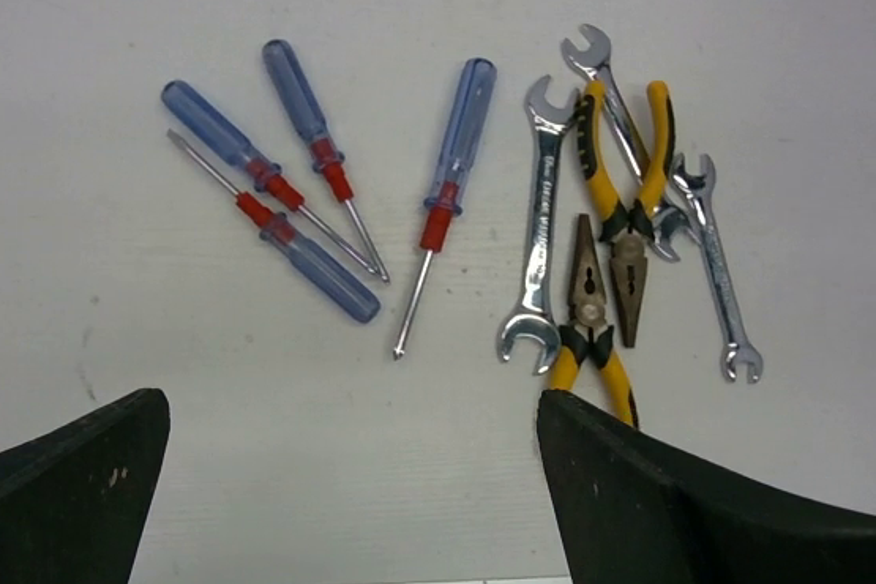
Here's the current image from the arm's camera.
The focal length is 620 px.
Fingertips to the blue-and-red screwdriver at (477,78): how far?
281 millimetres.
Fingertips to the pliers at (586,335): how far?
256 millimetres.
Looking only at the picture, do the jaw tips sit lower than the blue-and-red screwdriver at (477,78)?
Yes.
